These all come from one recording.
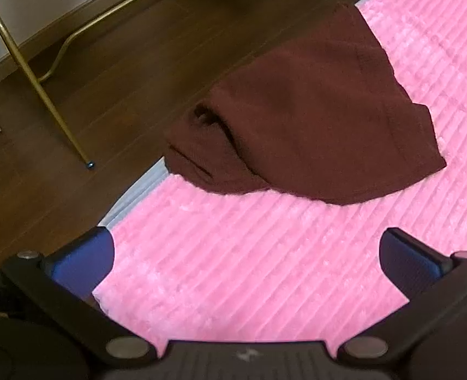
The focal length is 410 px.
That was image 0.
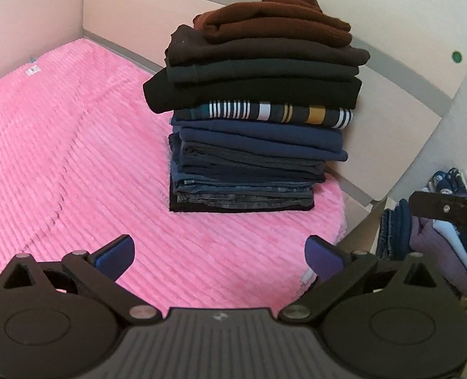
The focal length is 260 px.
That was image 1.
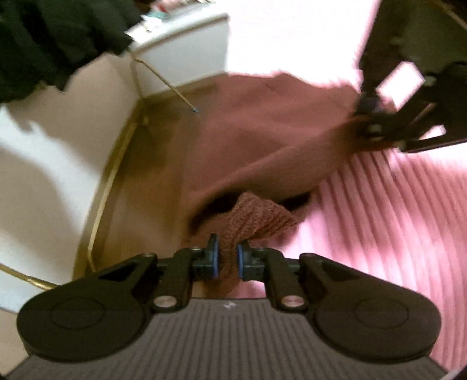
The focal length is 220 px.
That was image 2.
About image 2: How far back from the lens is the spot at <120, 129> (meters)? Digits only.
1.770
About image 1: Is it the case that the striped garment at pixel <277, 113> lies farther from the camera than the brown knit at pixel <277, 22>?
Yes
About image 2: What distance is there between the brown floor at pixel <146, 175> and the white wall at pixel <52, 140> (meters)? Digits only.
0.762
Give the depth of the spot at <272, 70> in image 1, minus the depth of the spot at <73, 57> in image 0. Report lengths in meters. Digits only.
-1.277
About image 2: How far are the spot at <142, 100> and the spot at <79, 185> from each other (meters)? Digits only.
1.128
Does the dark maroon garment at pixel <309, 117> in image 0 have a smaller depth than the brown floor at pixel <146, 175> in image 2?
Yes
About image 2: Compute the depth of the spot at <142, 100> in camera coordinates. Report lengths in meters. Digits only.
1.969
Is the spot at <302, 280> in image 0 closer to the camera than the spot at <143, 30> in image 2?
Yes
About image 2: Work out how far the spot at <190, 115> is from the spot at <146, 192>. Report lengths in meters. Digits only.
0.753
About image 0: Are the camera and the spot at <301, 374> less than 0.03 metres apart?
No
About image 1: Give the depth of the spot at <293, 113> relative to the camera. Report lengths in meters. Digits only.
0.425
